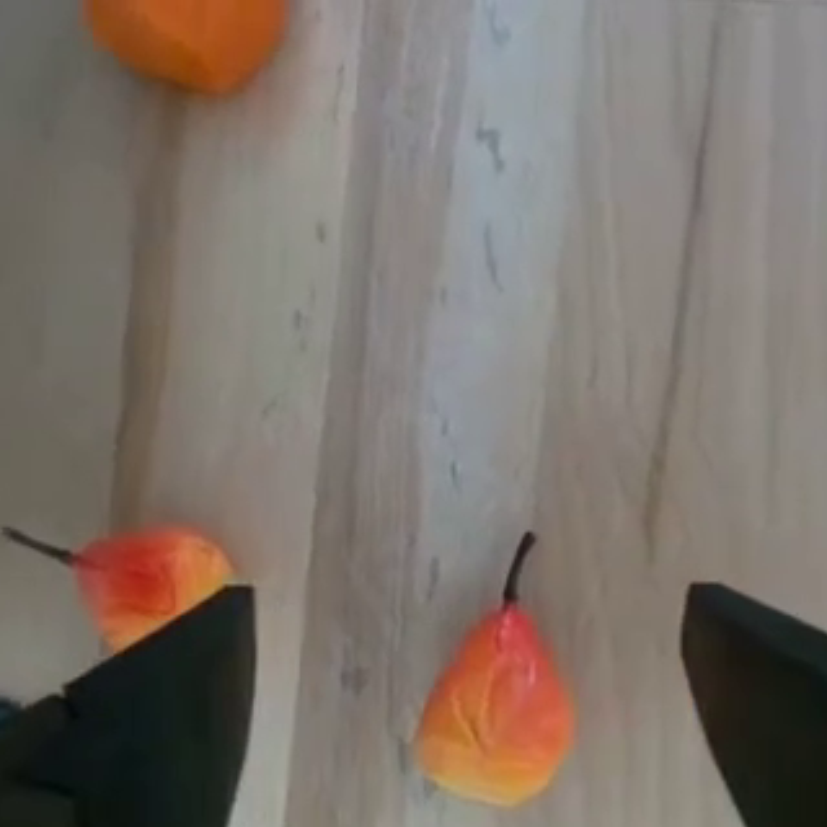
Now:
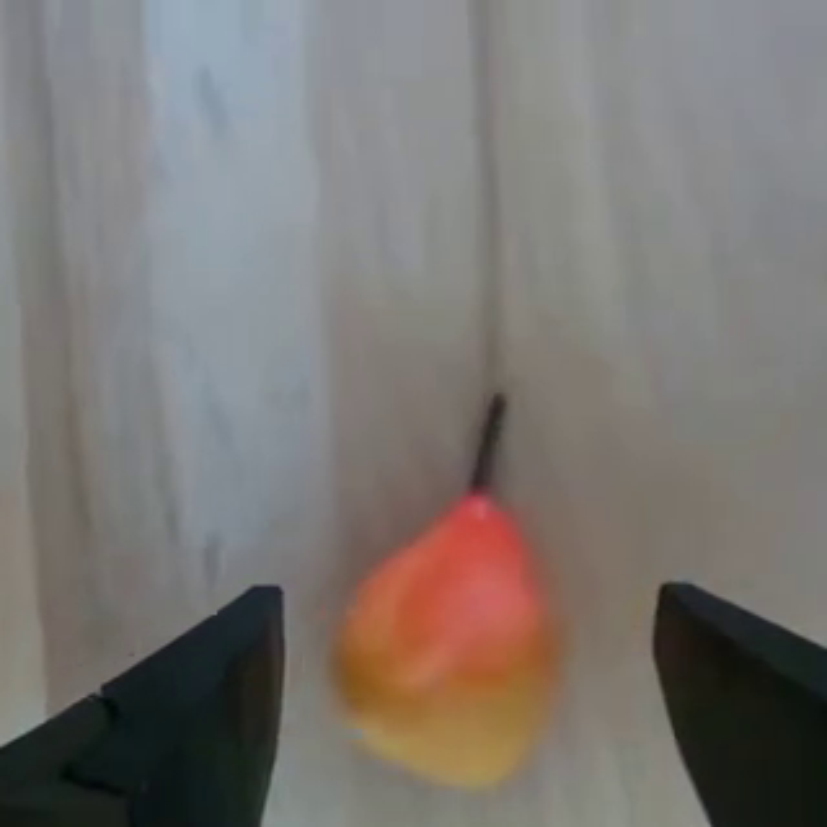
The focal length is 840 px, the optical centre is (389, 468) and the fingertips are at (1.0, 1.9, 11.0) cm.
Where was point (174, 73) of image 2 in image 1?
[467, 227]
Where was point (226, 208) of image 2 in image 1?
[486, 329]
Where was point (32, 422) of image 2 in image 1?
[324, 456]
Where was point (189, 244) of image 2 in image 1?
[455, 350]
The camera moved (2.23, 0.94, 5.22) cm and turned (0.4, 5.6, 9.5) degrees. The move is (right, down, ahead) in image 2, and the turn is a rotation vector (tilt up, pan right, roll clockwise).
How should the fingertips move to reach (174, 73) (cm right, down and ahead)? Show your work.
Match in image 1: (467, 227)
Lens distortion: small
With the camera's turn undone = (467, 227) rotated by (-0.4, -5.6, -9.5) degrees = (345, 231)
Parallax in x = 345 - 174 = 171 px
Pixels from centre = 345 - 389 = -44 px
Depth = (focal length * move right - pixels from centre * move ahead) / parallax = (840 * 2.23 - (-44) * 5.22) / 171 = (1873.2 - (-229.68)) / 171 = 2102.88 / 171 = 12.3 cm
Right of the camera = (x - centre x) * depth / focal length = (174 - 389) * 12.3 / 840 = -3.1 cm
Down from the camera = (y - centre y) * depth / focal length = (73 - 468) * 12.3 / 840 = -5.8 cm
Offset = (right, down, depth) - fingertips = (-3.1, -5.8, 12.3) - (1.0, 1.9, 11.0) = (-4.1, -7.7, 1.3) cm
Between the fingers? no
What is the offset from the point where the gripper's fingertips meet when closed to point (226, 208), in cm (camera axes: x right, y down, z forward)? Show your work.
Match in image 1: (486, 329)
Lens distortion: small
With the camera's turn undone = (486, 329) rotated by (-0.4, -5.6, -9.5) degrees = (380, 328)
Parallax in x = 380 - 226 = 154 px
Pixels from centre = 380 - 389 = -9 px
Depth = (focal length * move right - pixels from centre * move ahead) / parallax = (840 * 2.23 - (-9) * 5.22) / 154 = (1873.2 - (-46.98)) / 154 = 1920.18 / 154 = 12.5 cm
Right of the camera = (x - centre x) * depth / focal length = (226 - 389) * 12.5 / 840 = -2.4 cm
Down from the camera = (y - centre y) * depth / focal length = (208 - 468) * 12.5 / 840 = -3.9 cm
Offset = (right, down, depth) - fingertips = (-2.4, -3.9, 12.5) - (1.0, 1.9, 11.0) = (-3.4, -5.8, 1.5) cm
Between the fingers? no
